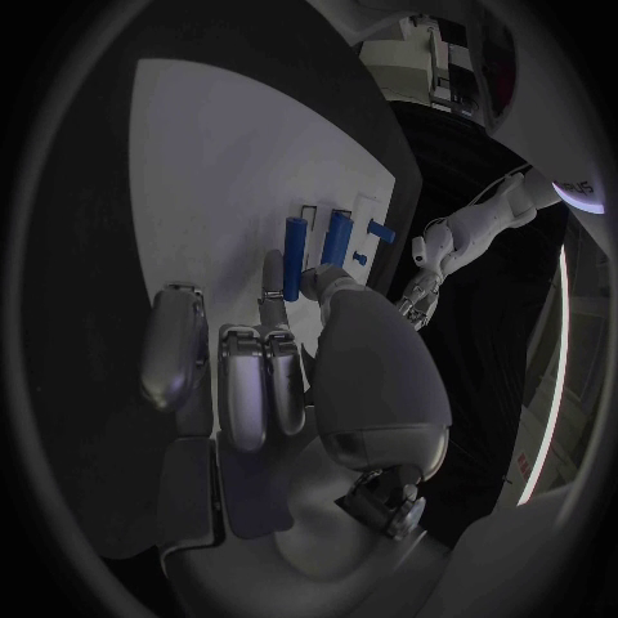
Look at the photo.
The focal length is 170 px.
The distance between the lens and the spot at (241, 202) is 10.7 centimeters.
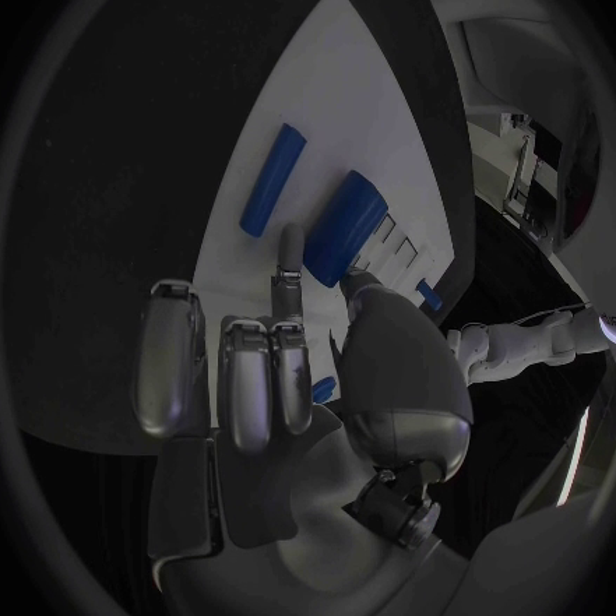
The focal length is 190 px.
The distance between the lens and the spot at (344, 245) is 11.5 centimeters.
